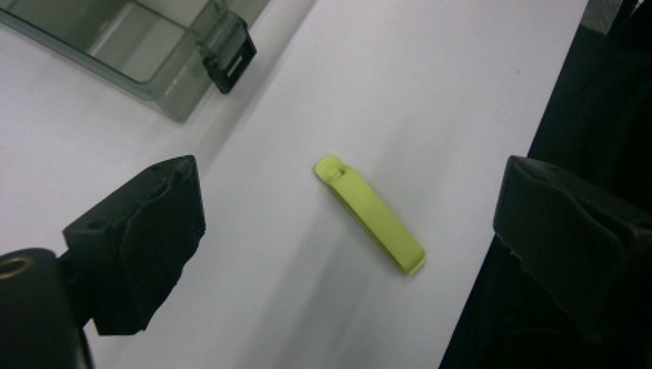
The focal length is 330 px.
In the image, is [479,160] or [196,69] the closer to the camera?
[196,69]

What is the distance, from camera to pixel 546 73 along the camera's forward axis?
184 millimetres

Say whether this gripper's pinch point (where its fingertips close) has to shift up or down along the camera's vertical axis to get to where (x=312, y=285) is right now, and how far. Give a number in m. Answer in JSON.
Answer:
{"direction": "down", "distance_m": 0.044}

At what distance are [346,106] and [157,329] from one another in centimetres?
13.6

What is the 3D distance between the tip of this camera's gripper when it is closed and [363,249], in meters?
0.054

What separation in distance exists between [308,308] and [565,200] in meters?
0.111

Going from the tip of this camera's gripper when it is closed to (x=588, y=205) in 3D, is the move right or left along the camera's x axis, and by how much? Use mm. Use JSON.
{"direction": "right", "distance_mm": 44}

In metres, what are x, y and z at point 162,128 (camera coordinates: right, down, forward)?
(-0.081, -0.028, 0.164)

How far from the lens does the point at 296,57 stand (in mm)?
176

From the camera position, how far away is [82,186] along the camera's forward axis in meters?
0.155

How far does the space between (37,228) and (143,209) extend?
12.7 cm

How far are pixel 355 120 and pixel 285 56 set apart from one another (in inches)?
2.02

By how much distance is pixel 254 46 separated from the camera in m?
0.163

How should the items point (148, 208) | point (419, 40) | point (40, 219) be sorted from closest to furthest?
point (148, 208)
point (40, 219)
point (419, 40)

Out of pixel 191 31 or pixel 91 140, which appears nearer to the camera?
pixel 191 31

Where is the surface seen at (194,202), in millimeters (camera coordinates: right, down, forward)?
(-32, 4, 82)

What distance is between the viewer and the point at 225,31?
14.0 cm

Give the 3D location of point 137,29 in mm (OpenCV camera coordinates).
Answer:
(-99, -81, 173)

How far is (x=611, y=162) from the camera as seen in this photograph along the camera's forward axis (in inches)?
7.00

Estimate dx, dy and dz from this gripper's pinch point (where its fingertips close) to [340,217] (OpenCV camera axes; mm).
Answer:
(-3, 14, 48)

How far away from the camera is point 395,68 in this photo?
0.587ft

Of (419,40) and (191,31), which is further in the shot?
(419,40)

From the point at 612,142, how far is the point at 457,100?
91 mm

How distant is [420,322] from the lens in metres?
0.152

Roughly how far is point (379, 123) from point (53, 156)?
0.520 feet

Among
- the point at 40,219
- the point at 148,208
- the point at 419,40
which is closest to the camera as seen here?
the point at 148,208

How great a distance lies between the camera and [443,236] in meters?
0.161
